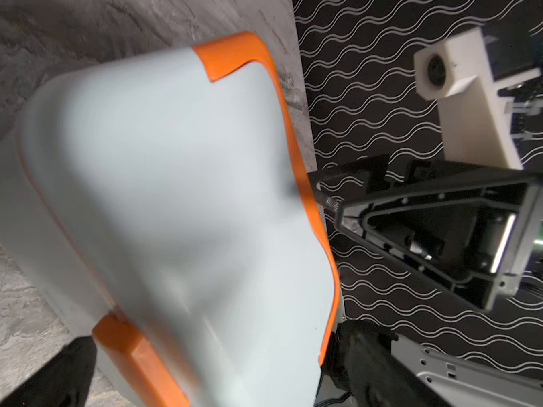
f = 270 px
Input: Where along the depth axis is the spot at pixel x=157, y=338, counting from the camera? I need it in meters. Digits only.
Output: 0.094
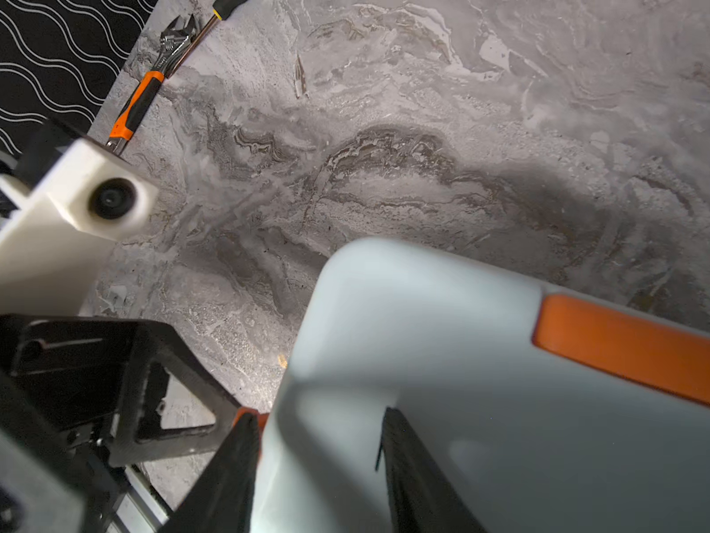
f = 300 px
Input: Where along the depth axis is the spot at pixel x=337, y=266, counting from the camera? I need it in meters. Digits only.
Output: 0.096
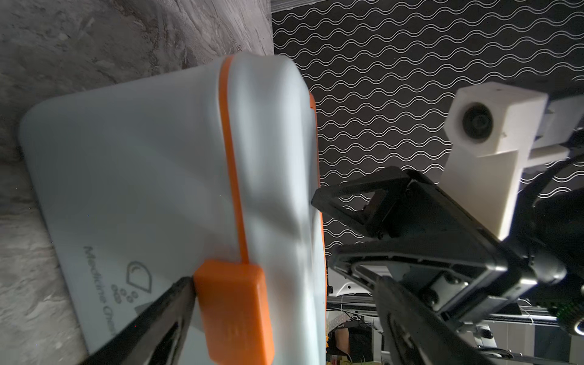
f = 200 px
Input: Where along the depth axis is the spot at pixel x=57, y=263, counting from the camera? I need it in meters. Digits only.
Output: 0.124
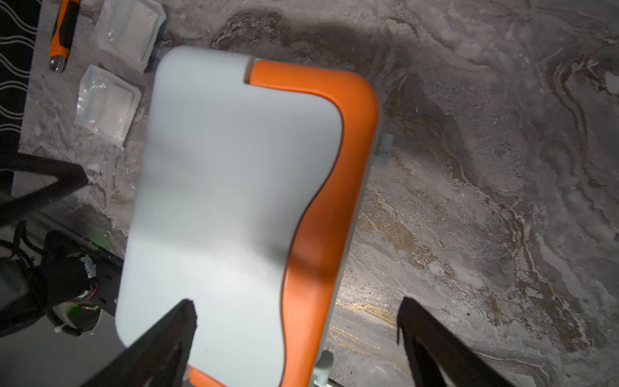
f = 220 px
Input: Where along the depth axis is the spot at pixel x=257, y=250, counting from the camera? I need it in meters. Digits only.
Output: 0.132
